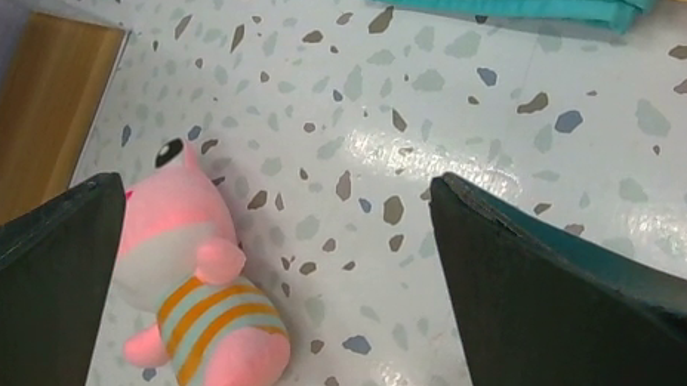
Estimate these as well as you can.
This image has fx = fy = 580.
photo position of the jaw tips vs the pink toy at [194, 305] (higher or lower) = higher
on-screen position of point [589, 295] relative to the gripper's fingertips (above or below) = below
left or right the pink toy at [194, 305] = left
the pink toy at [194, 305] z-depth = 14.6 inches
